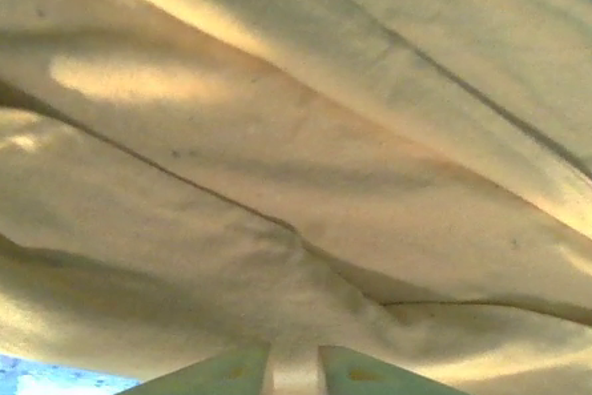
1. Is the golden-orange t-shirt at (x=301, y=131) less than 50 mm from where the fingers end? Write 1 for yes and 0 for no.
0
